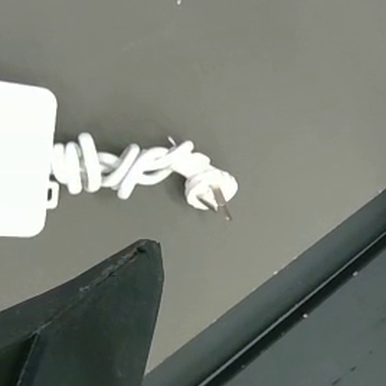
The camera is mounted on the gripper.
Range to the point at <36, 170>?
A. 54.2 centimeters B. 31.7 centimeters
B. 31.7 centimeters
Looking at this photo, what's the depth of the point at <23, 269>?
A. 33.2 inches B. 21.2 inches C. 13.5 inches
C. 13.5 inches
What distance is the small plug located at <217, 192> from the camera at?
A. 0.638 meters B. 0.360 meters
B. 0.360 meters
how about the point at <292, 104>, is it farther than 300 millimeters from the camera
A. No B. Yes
B. Yes
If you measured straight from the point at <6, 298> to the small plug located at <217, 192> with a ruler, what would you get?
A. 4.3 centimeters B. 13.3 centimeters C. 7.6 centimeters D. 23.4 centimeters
B. 13.3 centimeters
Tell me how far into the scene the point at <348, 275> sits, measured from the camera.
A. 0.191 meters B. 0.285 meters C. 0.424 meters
C. 0.424 meters
